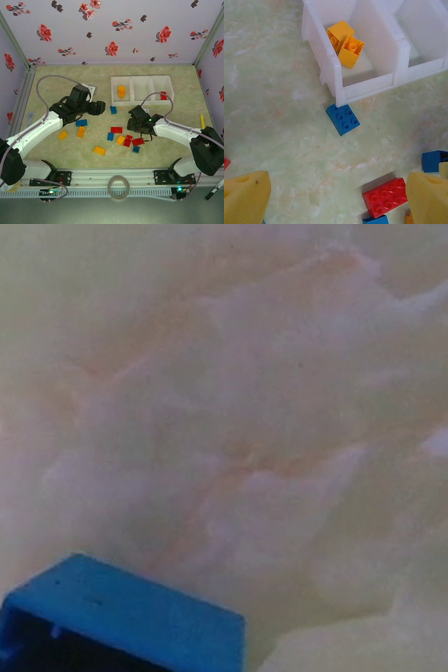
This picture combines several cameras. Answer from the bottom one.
[request] How far is point (301, 348) from where the picture was taken? In mm, please. Leave out the unit.
[reply] 130
[request] i need the depth for point (331, 471)
In mm, please. Leave out the unit.
[reply] 130
[request] Estimate depth: point (27, 267). In mm, please. Leave out the unit.
[reply] 131
[request] What's the z-distance of point (396, 620) from the camera? In mm, please. Leave out the unit.
[reply] 129
